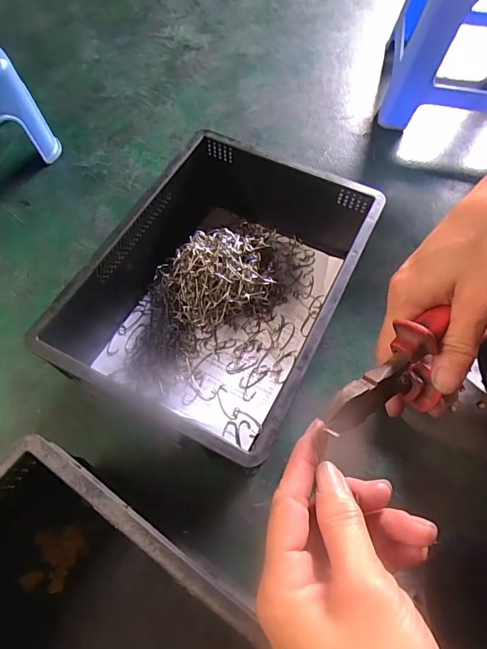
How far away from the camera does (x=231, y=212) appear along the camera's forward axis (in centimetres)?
57.9

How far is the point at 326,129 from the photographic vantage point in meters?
0.677

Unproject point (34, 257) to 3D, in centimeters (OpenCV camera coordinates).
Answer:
(-29.0, -9.3, 55.0)

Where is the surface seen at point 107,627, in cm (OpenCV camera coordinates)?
(-12.0, 26.9, 35.1)

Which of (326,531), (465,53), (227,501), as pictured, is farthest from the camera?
(465,53)

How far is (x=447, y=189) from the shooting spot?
2.073 feet

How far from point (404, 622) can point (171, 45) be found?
37.36 inches

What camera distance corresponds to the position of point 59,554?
37.2cm

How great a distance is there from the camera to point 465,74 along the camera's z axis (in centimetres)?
88.1

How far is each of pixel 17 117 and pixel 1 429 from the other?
426mm

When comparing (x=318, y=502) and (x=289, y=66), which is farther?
(x=289, y=66)

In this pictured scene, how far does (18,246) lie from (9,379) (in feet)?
0.651

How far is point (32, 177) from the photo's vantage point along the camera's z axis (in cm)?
61.0

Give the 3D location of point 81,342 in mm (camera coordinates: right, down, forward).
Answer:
(-196, 22, 478)

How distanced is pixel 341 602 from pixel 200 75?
830 mm

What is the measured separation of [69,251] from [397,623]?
55.0 centimetres

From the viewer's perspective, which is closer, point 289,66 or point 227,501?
point 227,501

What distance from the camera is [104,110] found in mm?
690

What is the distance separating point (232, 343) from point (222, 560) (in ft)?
0.757

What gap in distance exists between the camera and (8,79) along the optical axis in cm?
53.0

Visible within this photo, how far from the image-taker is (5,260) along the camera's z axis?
1.781 feet

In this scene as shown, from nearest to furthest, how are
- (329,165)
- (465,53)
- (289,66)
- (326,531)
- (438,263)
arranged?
(326,531), (438,263), (329,165), (289,66), (465,53)

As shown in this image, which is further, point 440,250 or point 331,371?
point 331,371
